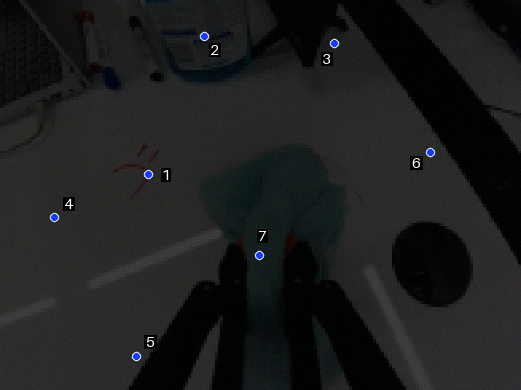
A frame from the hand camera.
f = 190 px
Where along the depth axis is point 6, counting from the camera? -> roughly 245 mm
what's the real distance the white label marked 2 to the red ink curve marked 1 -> roughly 169 mm
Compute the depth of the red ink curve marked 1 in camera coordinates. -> roughly 241 mm
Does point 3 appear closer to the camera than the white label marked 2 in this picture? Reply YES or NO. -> NO
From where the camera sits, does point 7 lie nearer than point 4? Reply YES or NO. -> YES
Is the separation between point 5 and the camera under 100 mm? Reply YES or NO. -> NO
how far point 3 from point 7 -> roughly 331 mm
